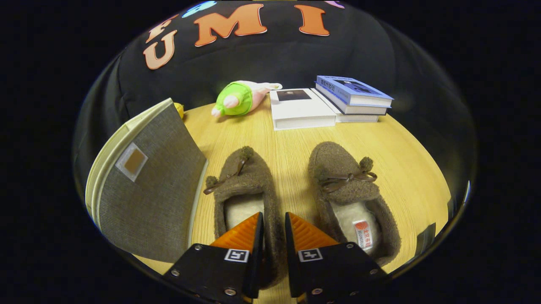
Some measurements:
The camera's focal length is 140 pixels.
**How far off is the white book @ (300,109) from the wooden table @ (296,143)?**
around 0.126 m

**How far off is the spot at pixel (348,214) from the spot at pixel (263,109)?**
around 0.423 m

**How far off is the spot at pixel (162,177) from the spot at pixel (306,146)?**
around 0.265 m

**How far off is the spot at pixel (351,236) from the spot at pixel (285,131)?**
around 0.286 m

